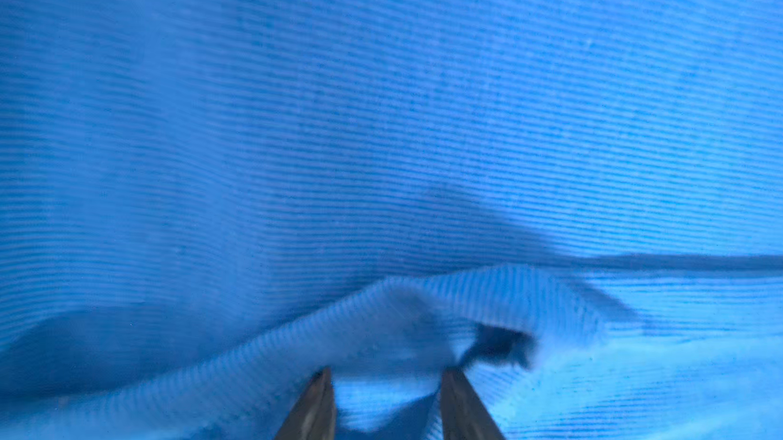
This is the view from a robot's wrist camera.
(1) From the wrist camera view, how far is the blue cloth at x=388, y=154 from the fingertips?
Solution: 6.6 cm
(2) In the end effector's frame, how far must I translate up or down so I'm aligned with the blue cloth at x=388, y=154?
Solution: 6.5 cm up
